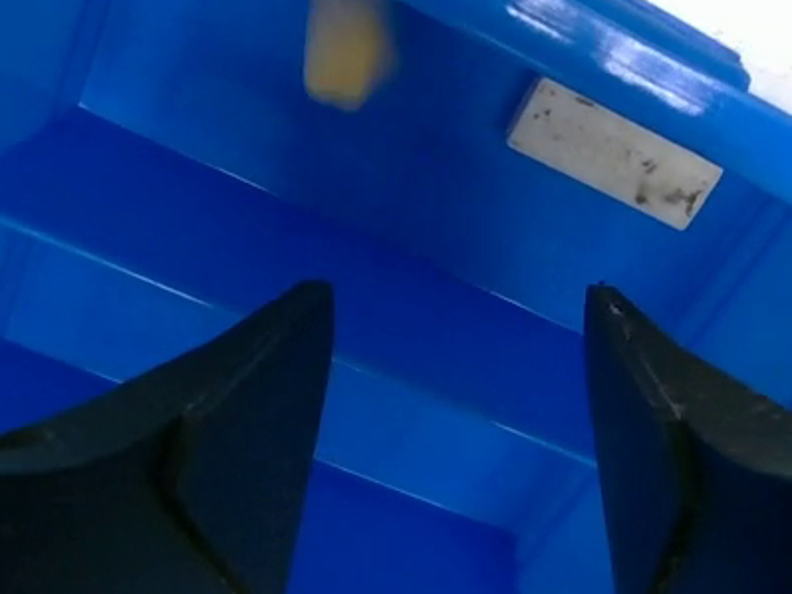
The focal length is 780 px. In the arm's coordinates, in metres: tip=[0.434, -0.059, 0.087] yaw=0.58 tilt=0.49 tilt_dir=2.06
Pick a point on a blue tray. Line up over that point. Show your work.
Blue tray: at (104, 163)
Where the gripper would land: (453, 173)
Offset right in the image ≈ -0.085 m
Offset up in the image ≈ 0.010 m
Image right, in the arm's axes = (cos(yaw), sin(yaw)) = (cos(0.58), sin(0.58)) = (0.836, 0.548)
Image up, in the arm's axes = (-sin(yaw), cos(yaw)) = (-0.548, 0.836)
Move = offset right × image right + offset up × image up = -0.085 × (0.836, 0.548) + 0.010 × (-0.548, 0.836) = (-0.077, -0.038) m
Target = tip + move = (0.434, -0.059) + (-0.077, -0.038) = (0.357, -0.097) m
Length of the move = √((-0.077)² + (-0.038)²) = 0.086 m
Lined up to begin with (within 0.02 m)? 0.086 ≥ 0.02, so no
